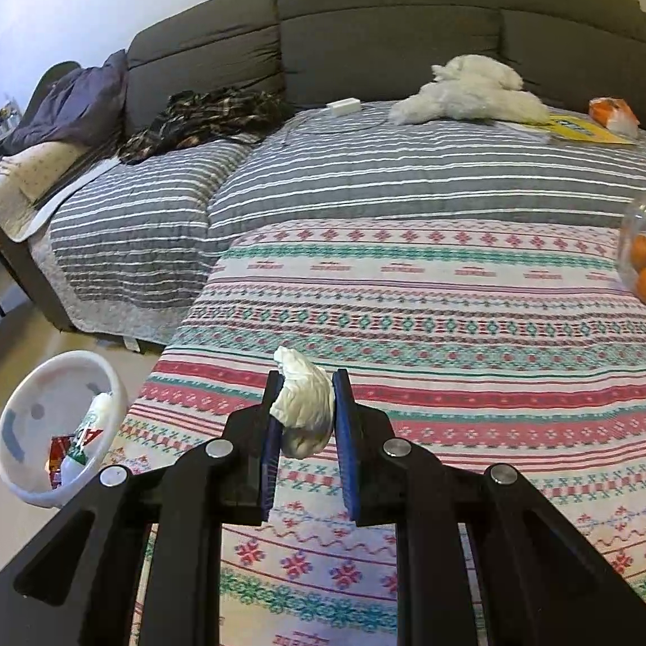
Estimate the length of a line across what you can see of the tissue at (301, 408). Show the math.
Real span ≈ 3.3 cm
Opposite edges: (298, 459), (306, 357)
Apparent span = sqrt((306 - 298)^2 + (459 - 357)^2) = 102 px
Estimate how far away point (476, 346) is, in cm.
24.0
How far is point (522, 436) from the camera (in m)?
0.178
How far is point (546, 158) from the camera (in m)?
0.336
